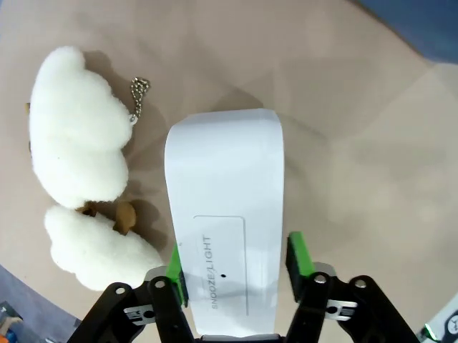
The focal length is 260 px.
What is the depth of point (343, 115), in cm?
15.5
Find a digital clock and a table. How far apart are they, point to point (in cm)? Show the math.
Digital clock: at (224, 171), depth: about 9.6 cm
Table: at (358, 143), depth: about 16.2 cm
Offset in the image plane: about 9.3 cm
Depth offset = 16.2 - 9.6 = 6.6 cm
Total distance = sqrt(offset in the image plane^2 + depth offset^2) = sqrt(9.3^2 + 6.6^2) = 11.4 cm
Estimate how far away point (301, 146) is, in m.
0.165
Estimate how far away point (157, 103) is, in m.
0.159
